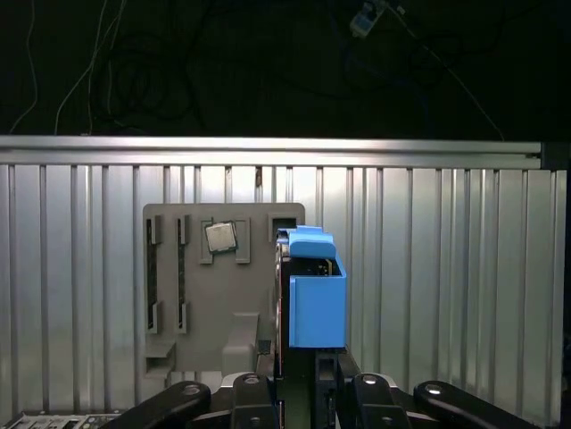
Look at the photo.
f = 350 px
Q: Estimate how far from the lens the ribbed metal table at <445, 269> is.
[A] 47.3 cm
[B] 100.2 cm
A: A
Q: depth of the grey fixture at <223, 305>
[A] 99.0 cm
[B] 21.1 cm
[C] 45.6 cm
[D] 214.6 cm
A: C
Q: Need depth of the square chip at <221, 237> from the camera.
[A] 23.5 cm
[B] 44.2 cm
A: B
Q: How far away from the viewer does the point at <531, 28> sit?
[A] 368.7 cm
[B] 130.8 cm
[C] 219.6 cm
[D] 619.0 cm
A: B
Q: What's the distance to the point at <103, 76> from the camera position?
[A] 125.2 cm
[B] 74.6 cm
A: A
